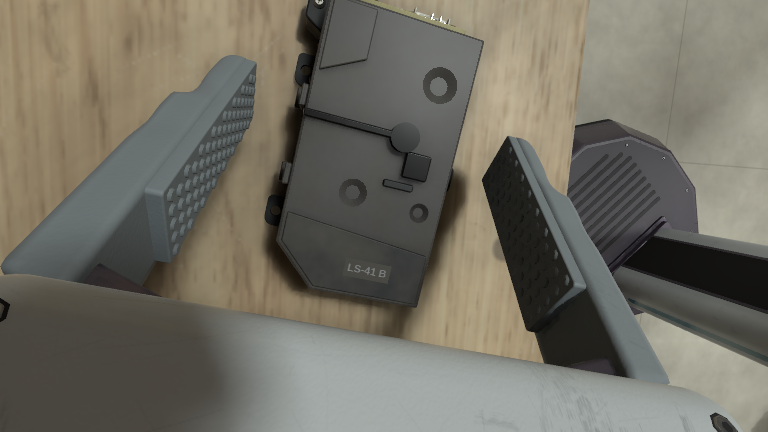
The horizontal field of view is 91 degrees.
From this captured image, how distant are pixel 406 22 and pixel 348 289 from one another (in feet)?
0.334

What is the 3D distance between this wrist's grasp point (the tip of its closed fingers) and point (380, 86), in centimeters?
1.4

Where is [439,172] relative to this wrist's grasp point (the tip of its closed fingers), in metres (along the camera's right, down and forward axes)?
(0.023, 0.017, 0.006)

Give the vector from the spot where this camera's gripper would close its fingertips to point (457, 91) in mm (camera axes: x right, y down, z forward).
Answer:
(29, -13, 3)

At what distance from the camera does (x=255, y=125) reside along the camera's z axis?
0.159 m

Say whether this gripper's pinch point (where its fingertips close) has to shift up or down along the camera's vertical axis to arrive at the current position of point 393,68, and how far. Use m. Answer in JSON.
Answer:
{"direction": "up", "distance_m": 0.020}

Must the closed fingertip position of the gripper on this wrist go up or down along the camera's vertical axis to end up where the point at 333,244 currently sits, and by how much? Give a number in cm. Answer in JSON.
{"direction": "down", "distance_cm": 4.5}

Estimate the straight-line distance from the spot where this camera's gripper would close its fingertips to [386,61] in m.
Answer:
0.023

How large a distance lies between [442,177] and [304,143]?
0.177 feet

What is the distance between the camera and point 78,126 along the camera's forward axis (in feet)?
0.489

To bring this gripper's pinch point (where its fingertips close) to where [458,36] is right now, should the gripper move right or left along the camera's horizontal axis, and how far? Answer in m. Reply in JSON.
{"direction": "right", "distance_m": 0.029}

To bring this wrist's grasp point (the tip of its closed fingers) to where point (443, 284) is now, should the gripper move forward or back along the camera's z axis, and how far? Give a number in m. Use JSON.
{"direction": "forward", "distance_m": 0.039}

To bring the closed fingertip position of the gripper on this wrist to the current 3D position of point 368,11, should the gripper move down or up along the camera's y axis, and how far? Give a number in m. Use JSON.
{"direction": "up", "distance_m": 0.038}

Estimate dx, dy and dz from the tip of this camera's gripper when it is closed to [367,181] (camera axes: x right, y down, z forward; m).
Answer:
(-0.005, 0.021, 0.002)

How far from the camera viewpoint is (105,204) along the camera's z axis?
66 millimetres

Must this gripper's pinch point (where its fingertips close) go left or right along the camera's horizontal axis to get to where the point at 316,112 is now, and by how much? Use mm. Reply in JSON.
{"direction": "left", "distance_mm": 23}

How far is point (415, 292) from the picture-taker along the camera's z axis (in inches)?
5.95

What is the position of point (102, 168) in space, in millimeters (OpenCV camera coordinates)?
(-54, -9, 73)

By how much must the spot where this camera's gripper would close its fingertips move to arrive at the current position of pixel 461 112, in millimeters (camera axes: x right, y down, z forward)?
(31, -6, 5)
